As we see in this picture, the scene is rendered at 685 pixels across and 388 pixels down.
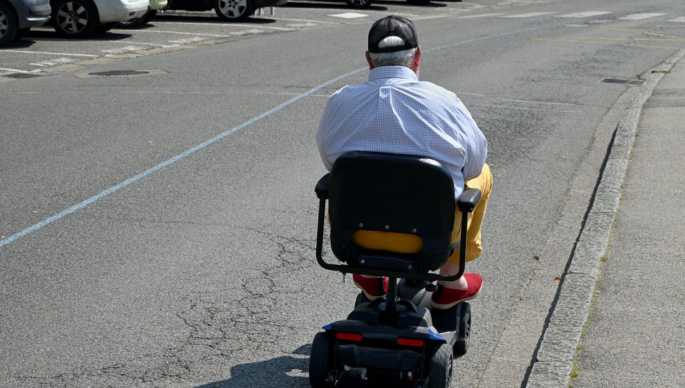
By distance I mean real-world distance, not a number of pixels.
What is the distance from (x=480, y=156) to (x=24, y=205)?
14.4 ft

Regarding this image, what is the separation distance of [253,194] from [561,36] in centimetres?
1544

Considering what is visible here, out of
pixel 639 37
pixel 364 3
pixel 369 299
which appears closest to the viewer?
pixel 369 299

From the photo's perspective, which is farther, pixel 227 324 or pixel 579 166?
pixel 579 166

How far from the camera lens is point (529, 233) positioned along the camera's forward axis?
6.54m

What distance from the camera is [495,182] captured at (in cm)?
795

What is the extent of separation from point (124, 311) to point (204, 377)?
0.95 m

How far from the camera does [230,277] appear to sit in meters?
5.47

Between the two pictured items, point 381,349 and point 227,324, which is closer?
point 381,349

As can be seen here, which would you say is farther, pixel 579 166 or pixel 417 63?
pixel 579 166

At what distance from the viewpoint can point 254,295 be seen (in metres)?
5.19

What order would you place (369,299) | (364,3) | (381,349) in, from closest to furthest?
(381,349) → (369,299) → (364,3)

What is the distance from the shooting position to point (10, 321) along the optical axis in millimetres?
4758

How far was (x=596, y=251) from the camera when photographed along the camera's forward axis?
586cm

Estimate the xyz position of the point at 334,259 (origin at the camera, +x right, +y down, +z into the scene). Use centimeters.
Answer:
(-5, 44, 586)

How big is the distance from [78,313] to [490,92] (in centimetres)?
894

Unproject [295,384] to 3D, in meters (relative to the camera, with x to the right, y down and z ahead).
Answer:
(-0.23, 0.91, 4.14)

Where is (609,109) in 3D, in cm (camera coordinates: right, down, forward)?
(361, -114, 1172)

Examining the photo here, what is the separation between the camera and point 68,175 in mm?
7789

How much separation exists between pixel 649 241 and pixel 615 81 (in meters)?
8.84

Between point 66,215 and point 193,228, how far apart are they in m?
1.06

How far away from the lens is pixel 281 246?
6.08 m

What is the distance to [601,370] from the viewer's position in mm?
4113
